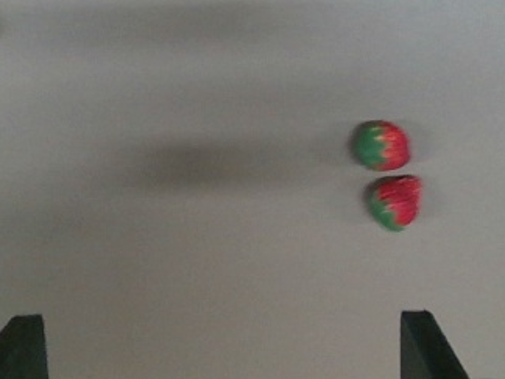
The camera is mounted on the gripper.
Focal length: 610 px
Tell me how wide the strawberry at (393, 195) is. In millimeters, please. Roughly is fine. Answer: 32
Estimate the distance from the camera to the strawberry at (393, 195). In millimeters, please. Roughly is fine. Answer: 385
